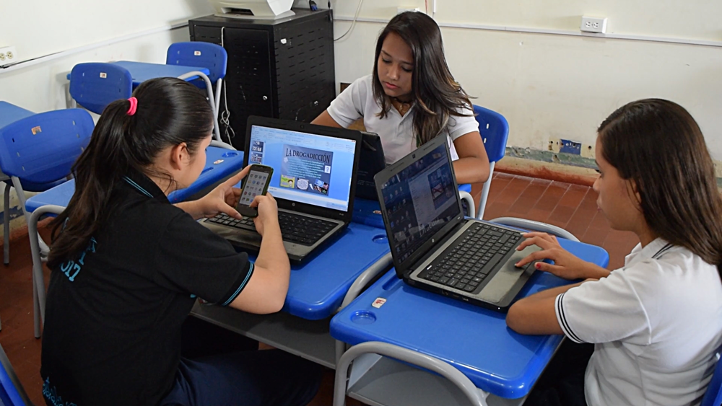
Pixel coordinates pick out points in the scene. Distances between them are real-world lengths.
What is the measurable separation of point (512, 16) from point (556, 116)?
2.02ft

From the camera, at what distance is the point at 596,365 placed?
1162mm

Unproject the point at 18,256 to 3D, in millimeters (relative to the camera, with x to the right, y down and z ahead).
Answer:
(-1627, 254, 2898)

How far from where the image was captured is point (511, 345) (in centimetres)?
109

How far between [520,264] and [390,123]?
0.82 m

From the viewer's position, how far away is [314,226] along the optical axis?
1.50 meters

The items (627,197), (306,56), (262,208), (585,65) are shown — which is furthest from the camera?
(306,56)

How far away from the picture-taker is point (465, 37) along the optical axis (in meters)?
3.63

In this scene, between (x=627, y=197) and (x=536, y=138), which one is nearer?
(x=627, y=197)

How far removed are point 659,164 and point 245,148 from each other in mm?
1017

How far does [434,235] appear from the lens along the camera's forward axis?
1407 mm

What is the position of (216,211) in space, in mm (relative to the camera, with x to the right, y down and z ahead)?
(-360, 22, 1523)

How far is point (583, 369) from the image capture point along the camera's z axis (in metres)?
1.29

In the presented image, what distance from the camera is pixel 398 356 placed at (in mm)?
1073

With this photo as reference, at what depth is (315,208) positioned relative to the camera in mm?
1563

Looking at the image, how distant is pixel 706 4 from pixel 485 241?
2.27m

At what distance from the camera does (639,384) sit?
1.07 m

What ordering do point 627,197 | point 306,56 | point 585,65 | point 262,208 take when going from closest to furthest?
point 627,197, point 262,208, point 585,65, point 306,56

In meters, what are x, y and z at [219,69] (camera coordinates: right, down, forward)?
(-0.81, -0.77, 3.52)

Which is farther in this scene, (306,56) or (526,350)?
(306,56)

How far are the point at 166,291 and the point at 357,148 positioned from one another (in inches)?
23.1

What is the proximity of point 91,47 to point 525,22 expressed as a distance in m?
2.42
